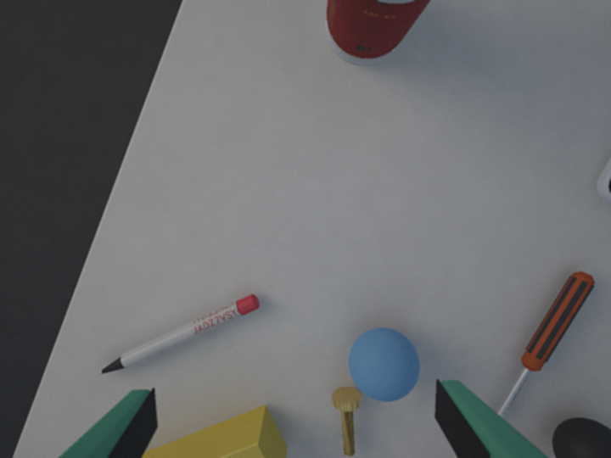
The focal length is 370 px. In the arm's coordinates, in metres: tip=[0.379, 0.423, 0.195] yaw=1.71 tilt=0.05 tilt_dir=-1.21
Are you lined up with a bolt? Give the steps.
Bolt: pixel (346, 404)
Spot straight below the gripper: (304, 281)
Offset right in the picture ≈ 0.026 m
Offset up in the picture ≈ -0.075 m
Picture right, in the arm's axes = (cos(yaw), sin(yaw)) = (cos(1.71), sin(1.71)) = (-0.139, 0.990)
Picture up, in the arm's axes = (-sin(yaw), cos(yaw)) = (-0.990, -0.139)
Move = offset right · picture right + offset up · picture up = 0.026 · (-0.139, 0.990) + (-0.075) · (-0.990, -0.139) = (0.071, 0.036) m
New position = tip + move = (0.379, 0.423) + (0.071, 0.036) = (0.450, 0.459) m
Length of the move = √(0.071² + 0.036²) = 0.080 m
Lined up (within 0.02 m)? 0.080 ≥ 0.02, so no
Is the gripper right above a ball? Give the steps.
Ball: pixel (383, 364)
Spot straight below the gripper: (304, 281)
Offset right in the picture ≈ 0.045 m
Offset up in the picture ≈ -0.036 m
Picture right, in the arm's axes = (cos(yaw), sin(yaw)) = (cos(1.71), sin(1.71)) = (-0.139, 0.990)
Picture up, in the arm's axes = (-sin(yaw), cos(yaw)) = (-0.990, -0.139)
Move = offset right · picture right + offset up · picture up = 0.045 · (-0.139, 0.990) + (-0.036) · (-0.990, -0.139) = (0.029, 0.050) m
New position = tip + move = (0.379, 0.423) + (0.029, 0.050) = (0.408, 0.473) m
Length of the move = √(0.029² + 0.050²) = 0.058 m
Lined up (within 0.02 m)? 0.058 ≥ 0.02, so no
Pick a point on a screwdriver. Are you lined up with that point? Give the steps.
Screwdriver: pixel (551, 331)
Spot straight below the gripper: (304, 281)
Offset right in the picture ≈ 0.155 m
Offset up in the picture ≈ -0.030 m
Picture right, in the arm's axes = (cos(yaw), sin(yaw)) = (cos(1.71), sin(1.71)) = (-0.139, 0.990)
Picture up, in the arm's axes = (-sin(yaw), cos(yaw)) = (-0.990, -0.139)
Move = offset right · picture right + offset up · picture up = 0.155 · (-0.139, 0.990) + (-0.030) · (-0.990, -0.139) = (0.008, 0.158) m
New position = tip + move = (0.379, 0.423) + (0.008, 0.158) = (0.387, 0.581) m
Length of the move = √(0.008² + 0.158²) = 0.158 m
Lined up (within 0.02 m)? 0.158 ≥ 0.02, so no
